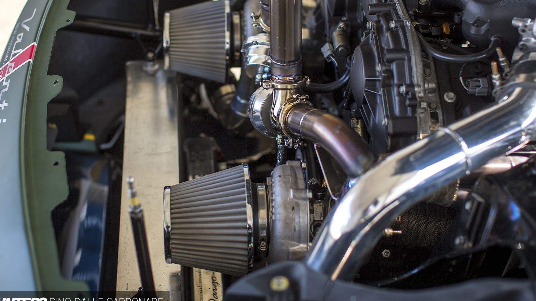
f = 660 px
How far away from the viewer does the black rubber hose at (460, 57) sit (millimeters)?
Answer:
I'd say 1060 mm.
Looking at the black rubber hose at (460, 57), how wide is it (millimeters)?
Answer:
It measures about 13 mm.
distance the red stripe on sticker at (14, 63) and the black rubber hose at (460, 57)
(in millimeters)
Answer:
About 813 mm, straight-line.
